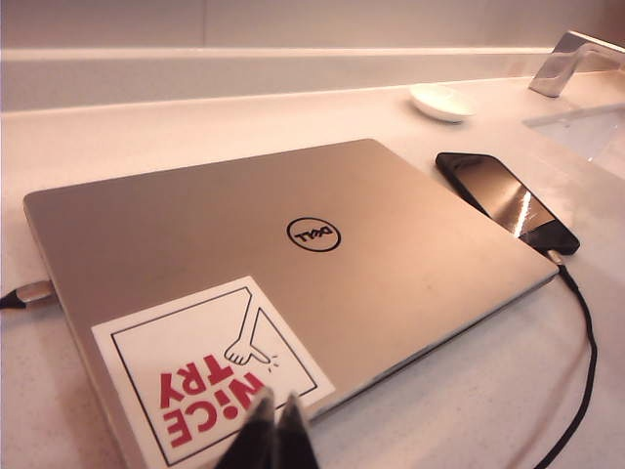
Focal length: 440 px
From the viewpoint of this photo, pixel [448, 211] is 15 inches away.
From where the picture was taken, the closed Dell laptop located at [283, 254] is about 12 inches away.
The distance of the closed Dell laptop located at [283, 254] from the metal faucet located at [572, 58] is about 29 inches.
